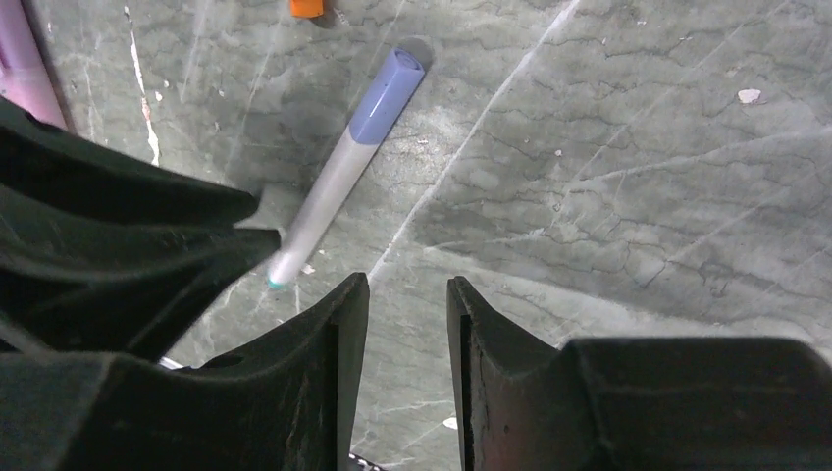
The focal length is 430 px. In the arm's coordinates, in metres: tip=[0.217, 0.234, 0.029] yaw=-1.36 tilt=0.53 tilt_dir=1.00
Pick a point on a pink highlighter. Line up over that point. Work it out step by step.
Pink highlighter: pixel (26, 90)
Going straight down, the gripper lands at: (430, 255)
Offset right in the picture ≈ -0.190 m
Offset up in the picture ≈ 0.053 m
Picture right, in the arm's axes = (cos(yaw), sin(yaw)) = (cos(-1.36), sin(-1.36)) = (0.209, -0.978)
Picture up, in the arm's axes = (-sin(yaw), cos(yaw)) = (0.978, 0.209)
Move = offset right × picture right + offset up × picture up = -0.190 × (0.209, -0.978) + 0.053 × (0.978, 0.209) = (0.012, 0.197) m
Target = tip + move = (0.217, 0.234) + (0.012, 0.197) = (0.229, 0.431) m
Length of the move = √(0.012² + 0.197²) = 0.197 m
Lined up to begin with (within 0.02 m)? 0.197 ≥ 0.02, so no
